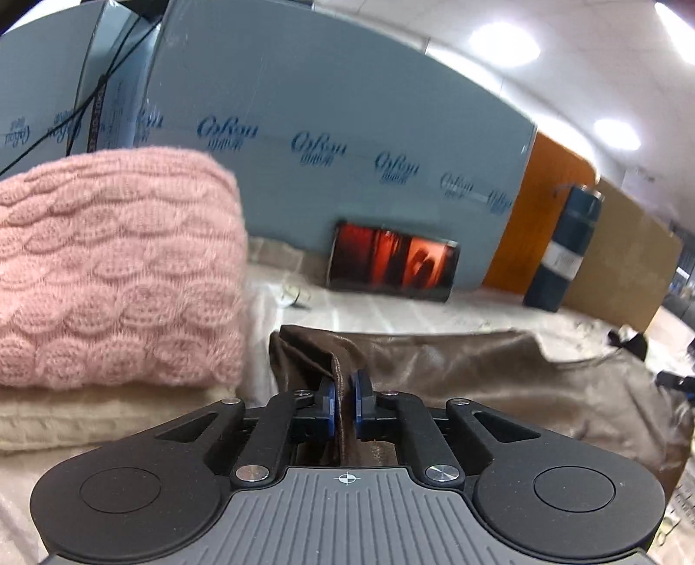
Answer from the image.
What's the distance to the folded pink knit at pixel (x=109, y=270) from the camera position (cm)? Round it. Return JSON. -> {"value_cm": 11}
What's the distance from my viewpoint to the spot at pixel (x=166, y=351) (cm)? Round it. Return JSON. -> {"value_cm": 12}
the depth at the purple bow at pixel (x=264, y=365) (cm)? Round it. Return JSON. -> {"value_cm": null}
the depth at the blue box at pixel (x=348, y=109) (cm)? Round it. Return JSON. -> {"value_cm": 26}
